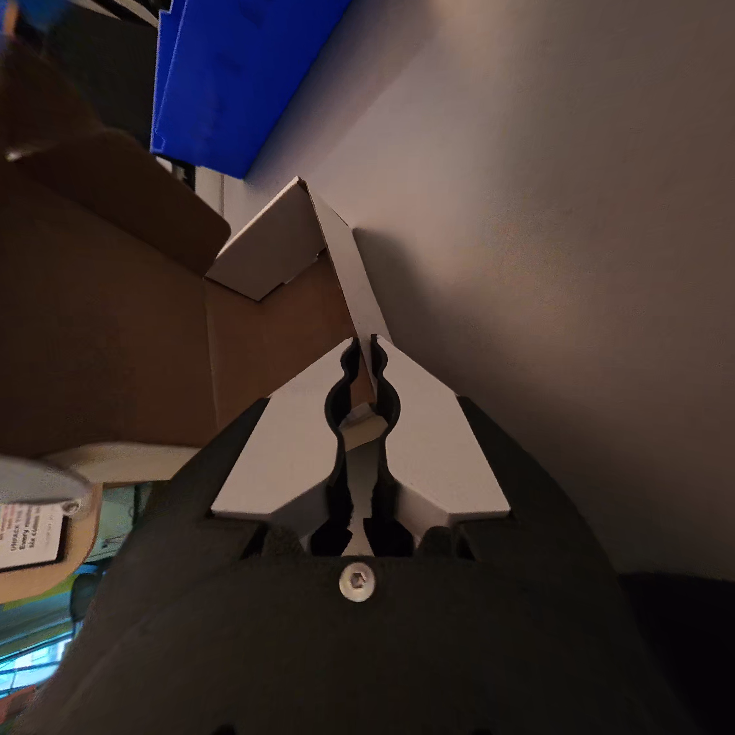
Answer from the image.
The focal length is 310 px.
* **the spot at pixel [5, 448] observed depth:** 104 millimeters
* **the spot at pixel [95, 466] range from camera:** 116 millimeters
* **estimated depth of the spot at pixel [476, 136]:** 158 millimeters
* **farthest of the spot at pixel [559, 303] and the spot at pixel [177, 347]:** the spot at pixel [177, 347]
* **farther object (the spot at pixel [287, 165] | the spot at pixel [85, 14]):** the spot at pixel [85, 14]
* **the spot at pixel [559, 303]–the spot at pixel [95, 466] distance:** 191 millimeters
